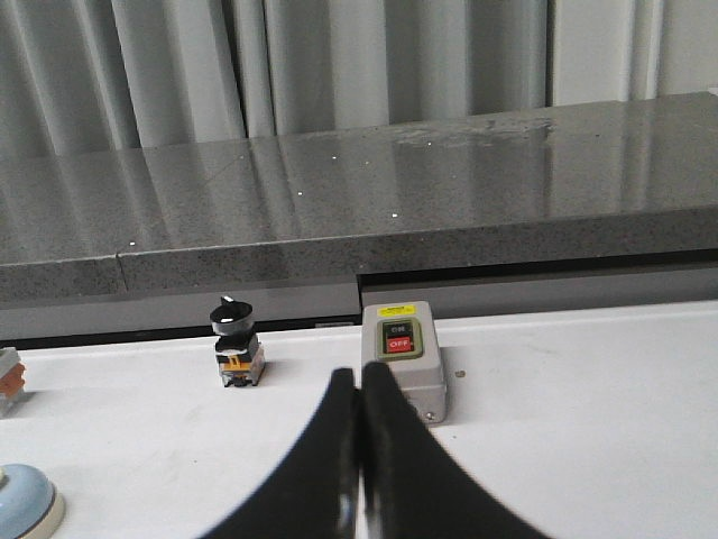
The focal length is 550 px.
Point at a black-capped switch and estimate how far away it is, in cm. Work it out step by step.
Pixel: (237, 343)
Opposite edges: (231, 298), (243, 386)
Size in pixels = √((243 - 231)² + (386 - 298)²) = 89 px
Actual size ≈ 7.4 cm
Depth = focal length · actual size / size in pixels = 550 · 7.4 / 89 = 45.7 cm
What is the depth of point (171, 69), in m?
1.09
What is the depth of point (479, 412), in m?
0.40
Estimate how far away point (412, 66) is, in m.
1.09
